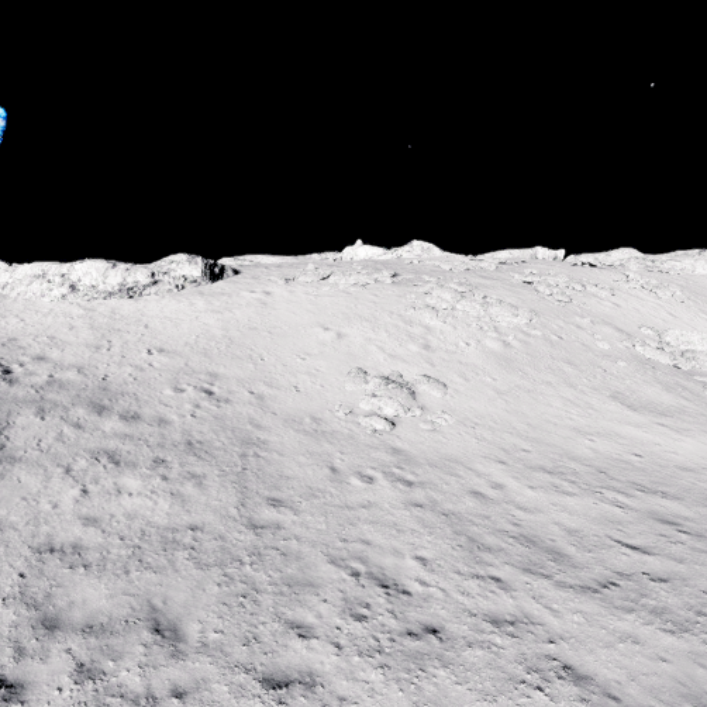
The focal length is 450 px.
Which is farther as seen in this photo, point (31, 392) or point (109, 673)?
point (31, 392)

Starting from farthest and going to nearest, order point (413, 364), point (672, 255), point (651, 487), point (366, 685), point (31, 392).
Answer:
point (672, 255)
point (413, 364)
point (31, 392)
point (651, 487)
point (366, 685)

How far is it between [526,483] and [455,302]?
17.1m

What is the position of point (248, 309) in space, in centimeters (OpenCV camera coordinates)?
(-633, -275, 2831)

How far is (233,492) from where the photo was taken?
12.3 m

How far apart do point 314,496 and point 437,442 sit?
527 cm

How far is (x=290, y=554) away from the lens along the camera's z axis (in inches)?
398

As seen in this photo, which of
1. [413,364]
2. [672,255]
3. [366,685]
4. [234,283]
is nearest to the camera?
[366,685]

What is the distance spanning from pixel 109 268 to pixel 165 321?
268 inches

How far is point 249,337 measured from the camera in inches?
946

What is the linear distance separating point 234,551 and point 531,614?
625 centimetres

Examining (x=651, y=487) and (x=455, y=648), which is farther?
(x=651, y=487)

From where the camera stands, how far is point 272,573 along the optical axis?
9478 mm

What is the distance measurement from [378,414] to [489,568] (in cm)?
820

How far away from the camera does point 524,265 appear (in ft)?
136

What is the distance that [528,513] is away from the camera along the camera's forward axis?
12.0m

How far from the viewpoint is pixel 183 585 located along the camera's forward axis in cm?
907

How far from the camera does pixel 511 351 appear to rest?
925 inches

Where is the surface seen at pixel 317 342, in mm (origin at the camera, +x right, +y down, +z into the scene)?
(-1769, -566, 23571)

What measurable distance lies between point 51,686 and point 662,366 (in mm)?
27290

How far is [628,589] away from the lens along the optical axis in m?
9.21

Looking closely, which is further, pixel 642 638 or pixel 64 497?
pixel 64 497

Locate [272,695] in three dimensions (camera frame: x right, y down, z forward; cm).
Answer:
(-117, 508, 693)
